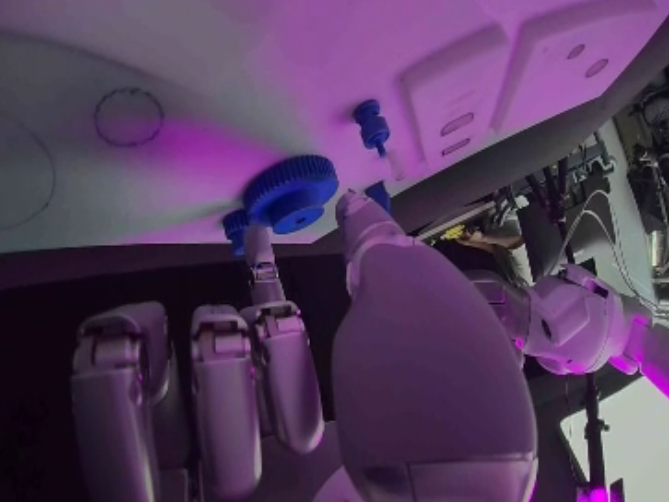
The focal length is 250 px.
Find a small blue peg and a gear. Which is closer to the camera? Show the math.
Small blue peg: at (375, 120), depth ~ 10.6 cm
Gear: at (290, 192), depth ~ 13.9 cm
Depths: 10.6 < 13.9
Closer: small blue peg
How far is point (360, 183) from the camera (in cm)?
19.9
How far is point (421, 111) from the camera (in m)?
0.111
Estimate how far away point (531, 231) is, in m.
1.026
